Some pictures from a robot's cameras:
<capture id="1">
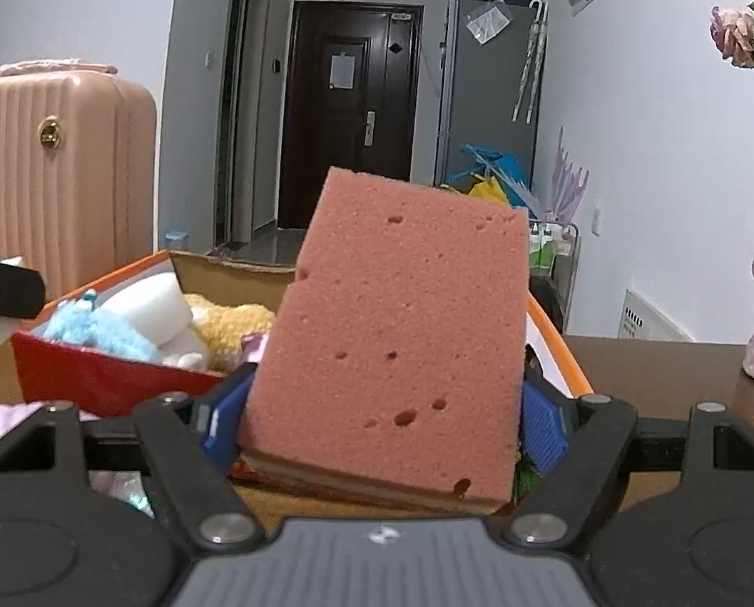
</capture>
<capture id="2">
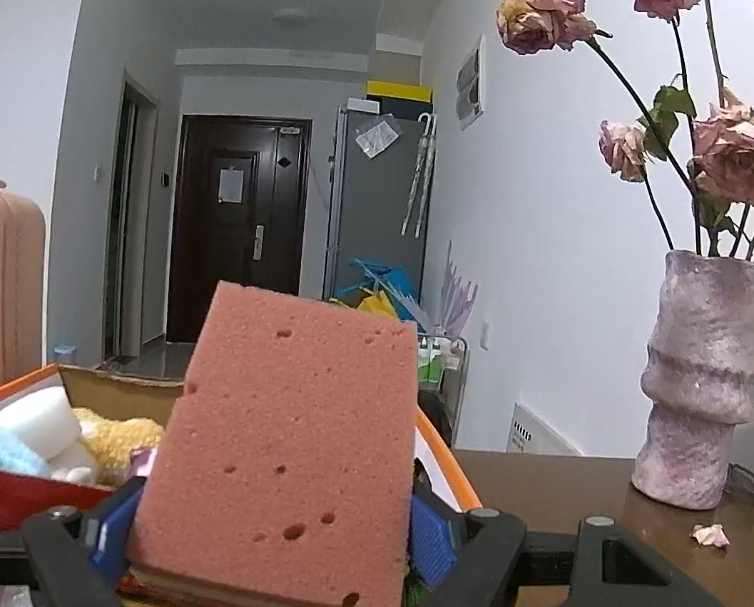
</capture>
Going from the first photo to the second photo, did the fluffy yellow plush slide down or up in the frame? Down.
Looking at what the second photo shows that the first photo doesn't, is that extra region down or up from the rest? Up.
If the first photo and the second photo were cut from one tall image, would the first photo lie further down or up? Down.
